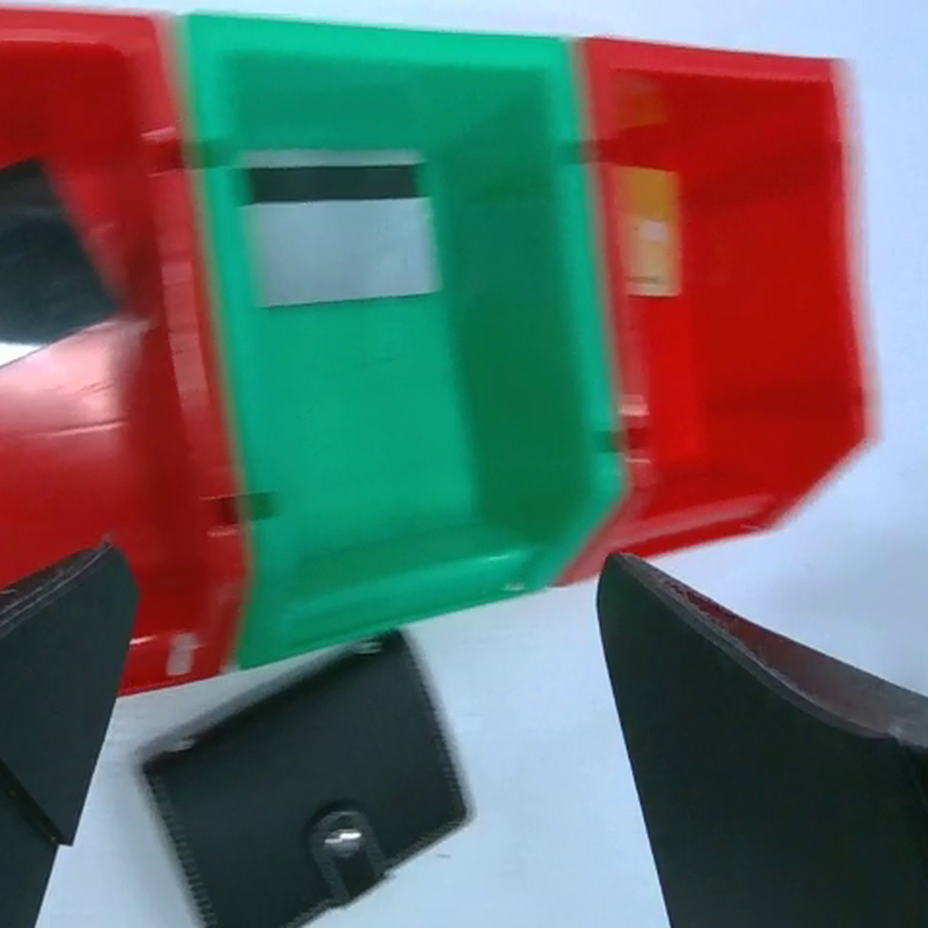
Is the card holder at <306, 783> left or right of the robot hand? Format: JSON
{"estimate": "left"}
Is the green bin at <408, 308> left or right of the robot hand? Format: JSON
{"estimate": "right"}
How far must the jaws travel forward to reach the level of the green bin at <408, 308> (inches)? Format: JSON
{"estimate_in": 6.4}
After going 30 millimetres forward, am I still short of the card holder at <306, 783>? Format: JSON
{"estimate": false}
